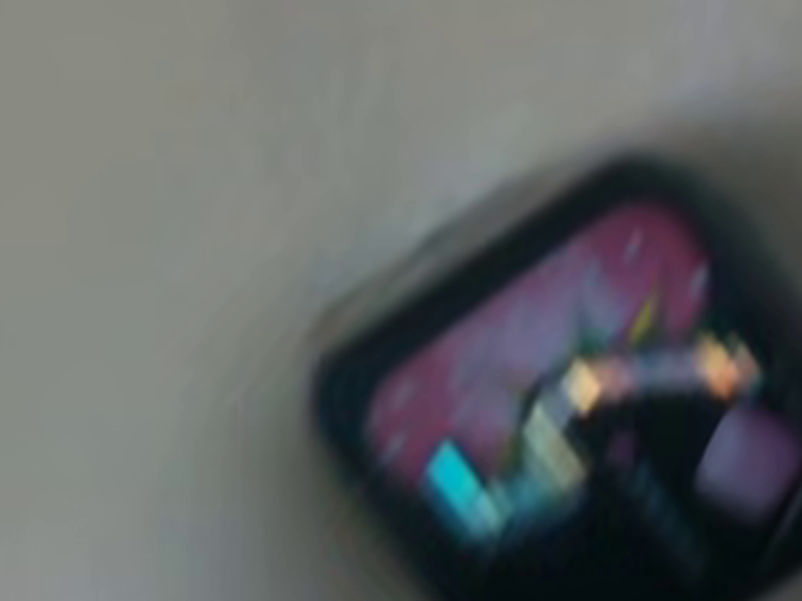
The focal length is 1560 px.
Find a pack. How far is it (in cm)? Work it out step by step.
Location: (589, 426)
Opposite edges: (409, 559), (794, 295)
Apparent size = √((794 − 409)² + (559 − 295)²) = 467 px
Physical size ≈ 4.5 cm
Depth = focal length × physical size ÷ apparent size = 1560 × 4.5 ÷ 467 = 15.0 cm
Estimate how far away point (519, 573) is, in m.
0.152
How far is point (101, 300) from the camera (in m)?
0.230
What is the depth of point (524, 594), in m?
0.152
